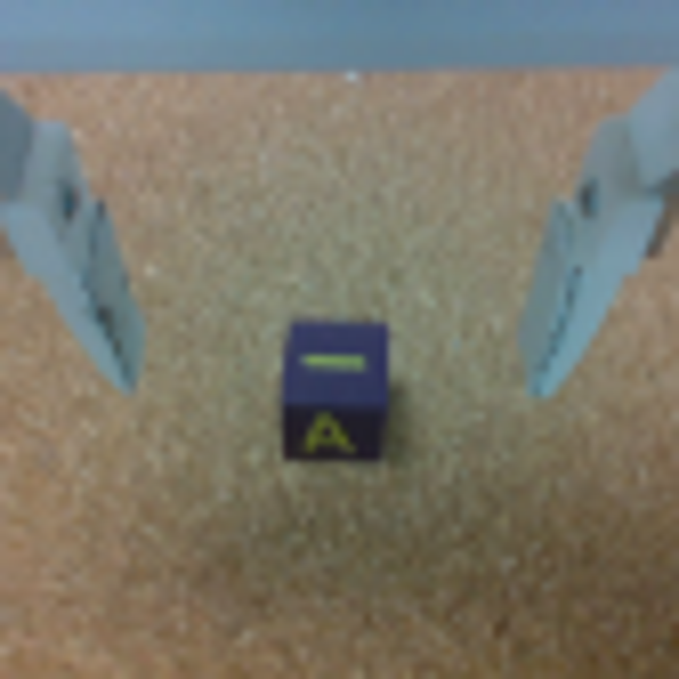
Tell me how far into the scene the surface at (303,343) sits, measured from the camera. 27.8 cm
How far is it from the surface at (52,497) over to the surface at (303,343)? 9.6 cm
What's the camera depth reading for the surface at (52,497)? 28.0 cm
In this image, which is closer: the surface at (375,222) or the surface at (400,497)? the surface at (400,497)
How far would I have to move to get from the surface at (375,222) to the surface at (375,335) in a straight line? 9.7 cm
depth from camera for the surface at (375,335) 28.0 cm
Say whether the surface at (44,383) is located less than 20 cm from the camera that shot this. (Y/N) N
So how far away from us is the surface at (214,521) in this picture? 27.5 cm
